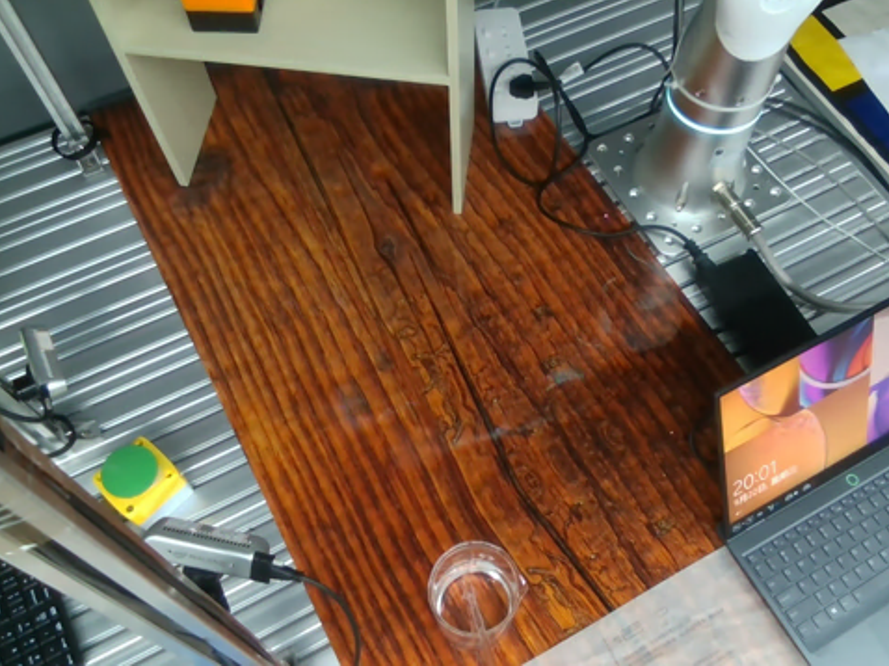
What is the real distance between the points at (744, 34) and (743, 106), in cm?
12.3
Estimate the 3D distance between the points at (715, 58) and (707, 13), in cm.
5.2
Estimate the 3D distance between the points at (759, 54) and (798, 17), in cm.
5.8
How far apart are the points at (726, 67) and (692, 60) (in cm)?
4.5
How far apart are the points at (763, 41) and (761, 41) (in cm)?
0.2
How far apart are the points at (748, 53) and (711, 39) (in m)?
0.04
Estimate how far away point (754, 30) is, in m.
0.93
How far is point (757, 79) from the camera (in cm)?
100.6
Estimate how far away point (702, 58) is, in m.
1.00
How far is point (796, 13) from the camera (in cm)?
91.8
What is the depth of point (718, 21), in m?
0.94
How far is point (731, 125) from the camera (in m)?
1.07
